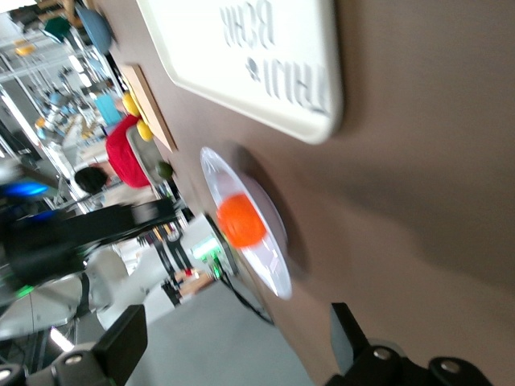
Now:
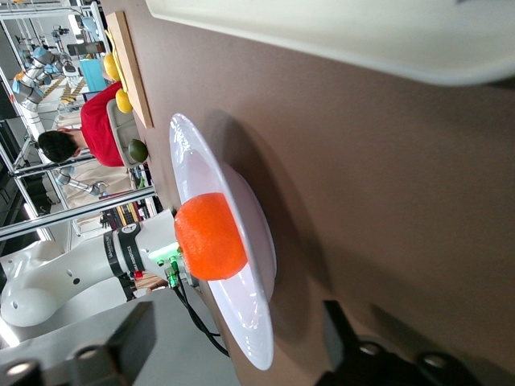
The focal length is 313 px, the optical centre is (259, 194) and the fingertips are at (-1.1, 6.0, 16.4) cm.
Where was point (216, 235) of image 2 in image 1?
[244, 217]
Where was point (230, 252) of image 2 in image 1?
[254, 225]
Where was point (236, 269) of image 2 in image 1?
[260, 235]
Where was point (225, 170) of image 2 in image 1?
[241, 177]
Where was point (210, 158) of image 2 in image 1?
[232, 174]
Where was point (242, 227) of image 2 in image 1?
[259, 211]
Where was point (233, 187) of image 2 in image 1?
[249, 187]
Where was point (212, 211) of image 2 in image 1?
[238, 203]
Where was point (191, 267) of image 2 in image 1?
[233, 241]
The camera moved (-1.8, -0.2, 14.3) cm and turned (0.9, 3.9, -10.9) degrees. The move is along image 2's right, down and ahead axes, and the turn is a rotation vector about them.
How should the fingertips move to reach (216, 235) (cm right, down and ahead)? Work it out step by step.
Same point in image 1: (244, 217)
Lens distortion: small
Corrected for the turn = (244, 217) rotated by (-0.9, -3.9, 10.9) degrees = (218, 217)
Parallax in y = 217 - 235 = -18 px
Pixels from centre = 217 - 194 = 23 px
Depth = (focal length × move down - pixels from centre × move ahead) / parallax = (313 × (-0.2) - 23 × 14.3) / (-18) = (-62.6 - 328.9) / (-18) = -391.5 / (-18) = 21.8 cm
Right of the camera = (x - centre x) × depth / focal length = (216 - 259) × 21.8 / 313 = -3.0 cm
Down from the camera = (y - centre y) × depth / focal length = (235 - 194) × 21.8 / 313 = 2.9 cm
Offset = (right, down, depth) - fingertips = (-3.0, 2.9, 21.8) - (-1.1, 6.0, 16.4) = (-1.9, -3.1, 5.4) cm
If I closed now, would that point be between the fingertips? no
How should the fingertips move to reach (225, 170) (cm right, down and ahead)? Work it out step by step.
Same point in image 1: (241, 177)
Lens distortion: small
Corrected for the turn = (241, 177) rotated by (-0.9, -3.9, 10.9) degrees = (223, 177)
Parallax in y = 177 - 170 = 7 px, too small to triangulate
Estimated depth ≈ 21.1 cm
Right of the camera = (x - centre x) × depth / focal length = (225 - 259) × 21.1 / 313 = -2.3 cm
Down from the camera = (y - centre y) × depth / focal length = (170 - 194) × 21.1 / 313 = -1.6 cm
Offset = (right, down, depth) - fingertips = (-2.3, -1.6, 21.1) - (-1.1, 6.0, 16.4) = (-1.2, -7.6, 4.7) cm
If I closed now, would that point be between the fingertips? no
